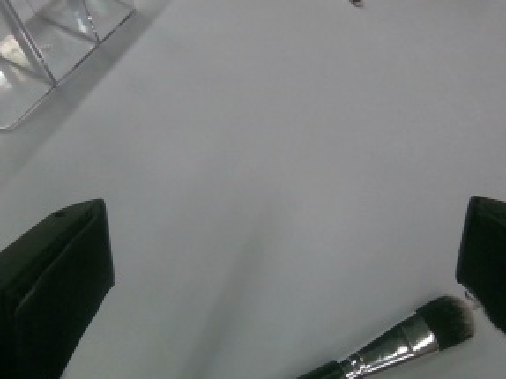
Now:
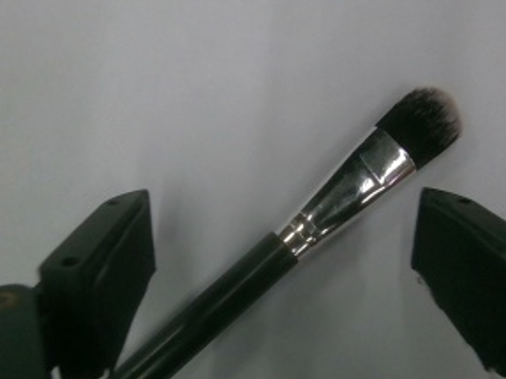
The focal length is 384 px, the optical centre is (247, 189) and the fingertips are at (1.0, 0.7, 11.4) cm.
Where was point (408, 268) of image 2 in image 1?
out of view
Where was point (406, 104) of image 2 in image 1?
[437, 303]
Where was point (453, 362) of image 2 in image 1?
out of view
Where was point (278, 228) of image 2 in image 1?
[339, 359]
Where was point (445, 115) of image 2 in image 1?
[463, 318]
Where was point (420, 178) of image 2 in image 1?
[442, 359]
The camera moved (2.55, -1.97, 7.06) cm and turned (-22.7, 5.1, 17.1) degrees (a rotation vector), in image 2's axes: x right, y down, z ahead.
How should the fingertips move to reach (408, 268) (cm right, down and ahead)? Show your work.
In image 1: out of view, so can't triangulate
Depth by eye: about 12.2 cm
Right of the camera = (x - centre x) * depth / focal length = (408 - 247) * 12.2 / 384 = 5.1 cm
Down from the camera = (y - centre y) * depth / focal length = (268 - 189) * 12.2 / 384 = 2.5 cm
From the fingertips = (right, down, depth) - fingertips = (5.1, 2.5, 12.2) - (1.0, 0.7, 11.4) = (4.1, 1.8, 0.8) cm
Between the fingers? no
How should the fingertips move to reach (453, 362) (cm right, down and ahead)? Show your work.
In image 1: out of view, so can't triangulate
Depth by eye: about 12.1 cm
Right of the camera = (x - centre x) * depth / focal length = (453 - 247) * 12.1 / 384 = 6.5 cm
Down from the camera = (y - centre y) * depth / focal length = (362 - 189) * 12.1 / 384 = 5.5 cm
From the fingertips = (right, down, depth) - fingertips = (6.5, 5.5, 12.1) - (1.0, 0.7, 11.4) = (5.5, 4.8, 0.7) cm
Between the fingers? no
